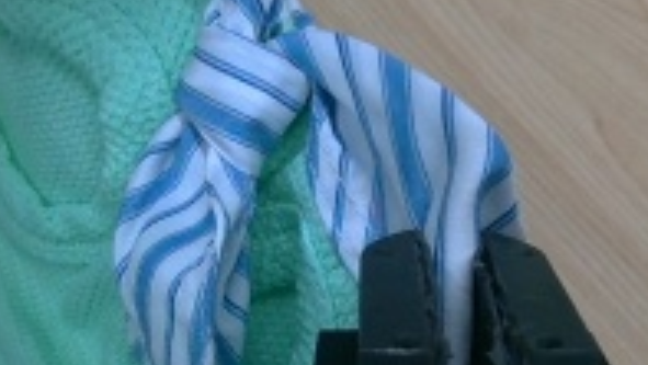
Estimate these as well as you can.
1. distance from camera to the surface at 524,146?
23.4cm, roughly.
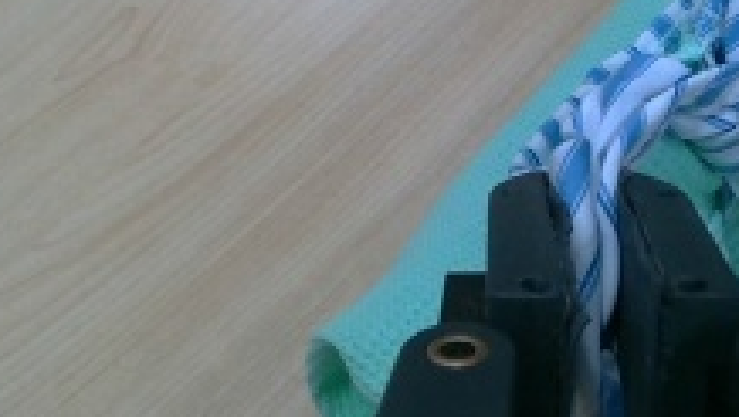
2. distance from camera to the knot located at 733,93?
9.1cm, roughly.
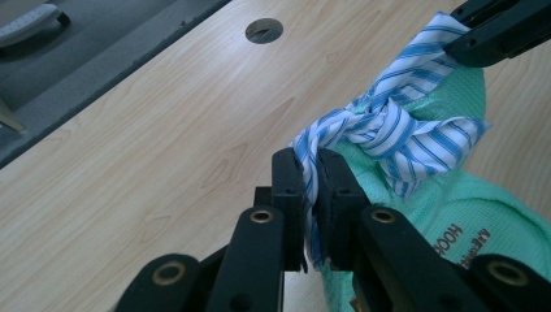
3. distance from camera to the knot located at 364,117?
9.6cm, roughly.
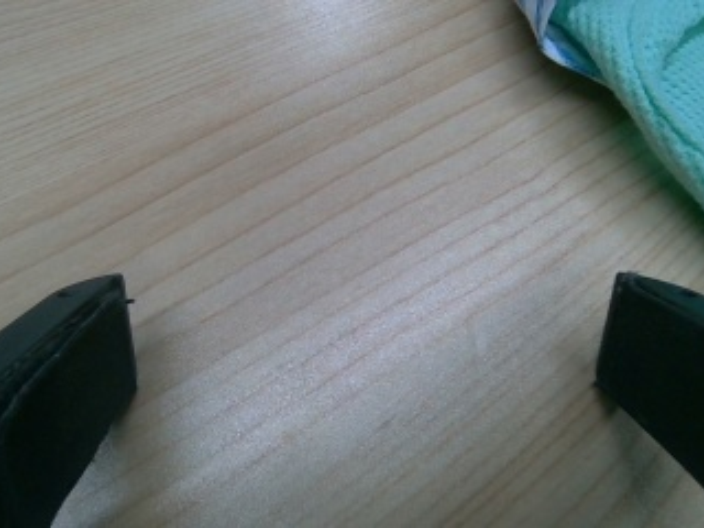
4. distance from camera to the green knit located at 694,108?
12.7cm, roughly.
